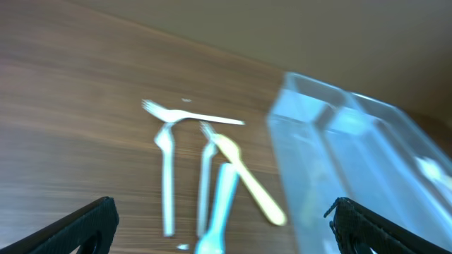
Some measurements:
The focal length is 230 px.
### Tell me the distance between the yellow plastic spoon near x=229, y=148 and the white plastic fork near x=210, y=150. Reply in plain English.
Best guess: 1.2 in.

